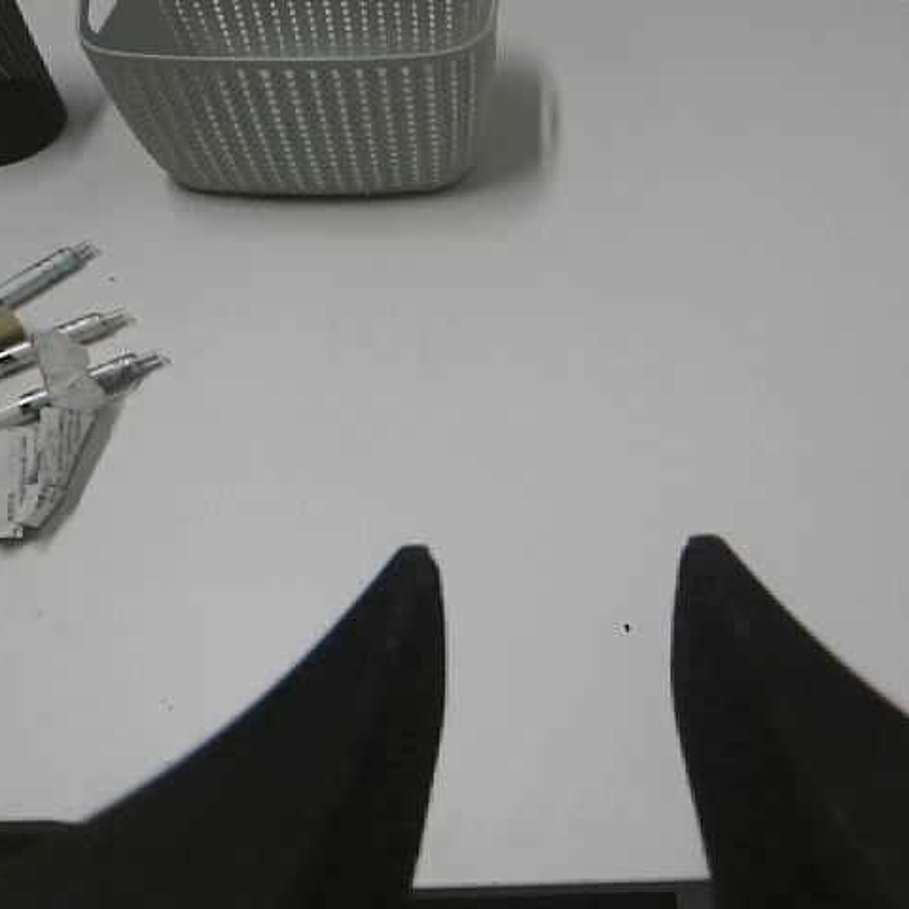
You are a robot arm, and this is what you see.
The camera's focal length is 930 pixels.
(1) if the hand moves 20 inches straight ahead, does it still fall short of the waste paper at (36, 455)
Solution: no
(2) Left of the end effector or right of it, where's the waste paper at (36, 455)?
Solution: Left, that's it.
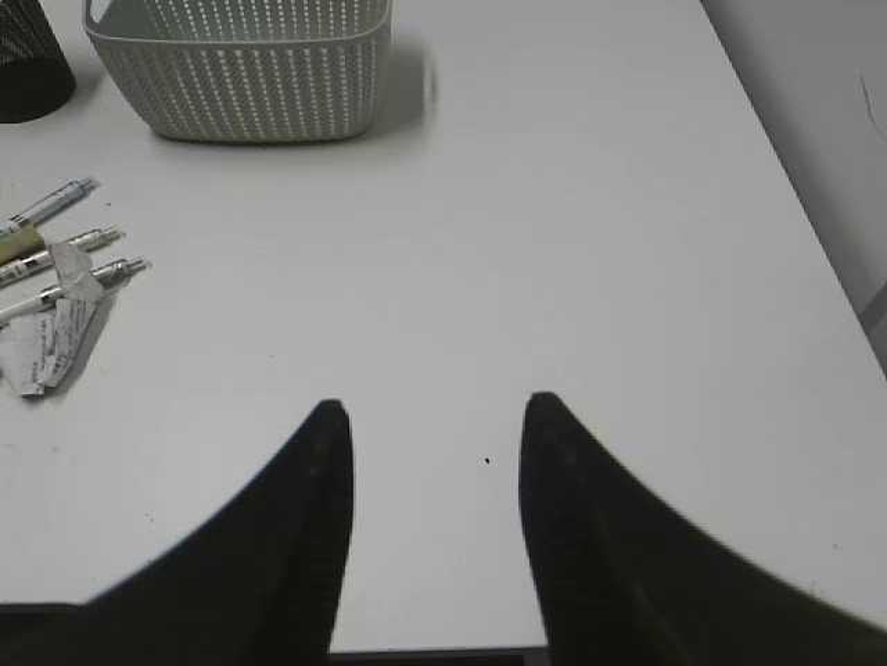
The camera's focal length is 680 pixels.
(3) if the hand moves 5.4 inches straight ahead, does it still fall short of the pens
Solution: yes
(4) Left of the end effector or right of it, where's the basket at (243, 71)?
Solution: Left, that's it.
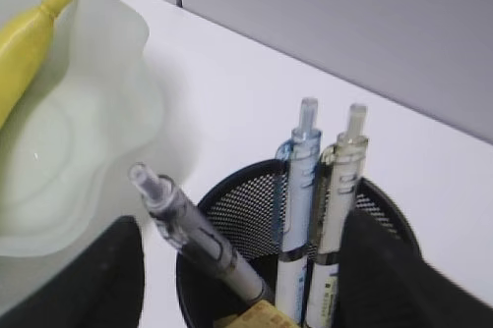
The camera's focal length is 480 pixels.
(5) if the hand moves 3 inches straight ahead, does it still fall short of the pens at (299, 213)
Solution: no
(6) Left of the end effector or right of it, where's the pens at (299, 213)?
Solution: Right, that's it.
